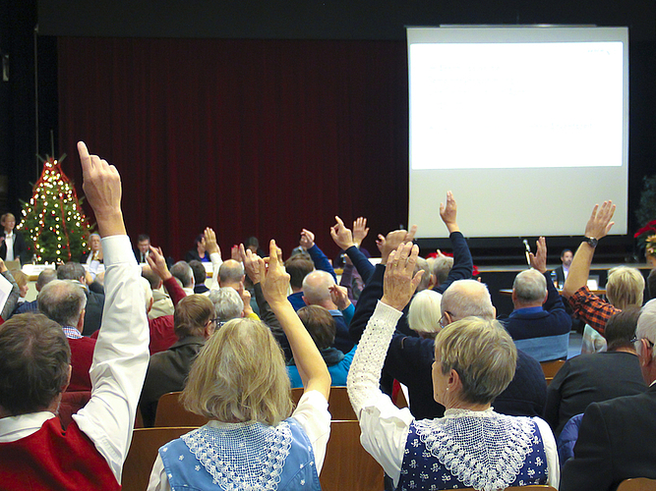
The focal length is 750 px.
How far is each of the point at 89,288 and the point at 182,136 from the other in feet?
24.2

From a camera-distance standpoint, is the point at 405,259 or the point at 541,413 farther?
the point at 541,413

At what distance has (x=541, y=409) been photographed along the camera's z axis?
8.17 feet

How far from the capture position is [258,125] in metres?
12.5

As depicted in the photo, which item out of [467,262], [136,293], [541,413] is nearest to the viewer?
[136,293]

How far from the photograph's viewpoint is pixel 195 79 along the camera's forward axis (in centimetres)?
1228

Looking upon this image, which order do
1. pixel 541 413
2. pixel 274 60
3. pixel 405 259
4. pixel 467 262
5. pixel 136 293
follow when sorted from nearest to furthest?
pixel 136 293
pixel 405 259
pixel 541 413
pixel 467 262
pixel 274 60

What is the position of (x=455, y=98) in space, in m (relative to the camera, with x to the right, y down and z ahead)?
(1.78, -2.05, 10.38)

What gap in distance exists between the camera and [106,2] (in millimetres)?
11465

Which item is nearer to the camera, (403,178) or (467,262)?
(467,262)

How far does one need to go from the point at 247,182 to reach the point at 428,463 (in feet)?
36.7

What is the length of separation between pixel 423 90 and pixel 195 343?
26.4ft

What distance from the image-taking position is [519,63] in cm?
1041

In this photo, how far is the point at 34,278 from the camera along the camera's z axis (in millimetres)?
7649

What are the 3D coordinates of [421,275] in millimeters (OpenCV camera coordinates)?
(261, 84, 2086)

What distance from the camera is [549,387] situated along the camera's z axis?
8.25ft

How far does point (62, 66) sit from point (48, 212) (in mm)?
3957

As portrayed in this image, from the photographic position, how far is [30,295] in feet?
25.3

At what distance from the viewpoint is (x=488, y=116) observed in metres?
10.4

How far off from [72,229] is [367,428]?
8.01m

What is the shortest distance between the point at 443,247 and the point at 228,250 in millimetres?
3644

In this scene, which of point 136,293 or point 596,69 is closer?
point 136,293

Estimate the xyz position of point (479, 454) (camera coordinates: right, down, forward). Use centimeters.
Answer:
(34, 46, 165)
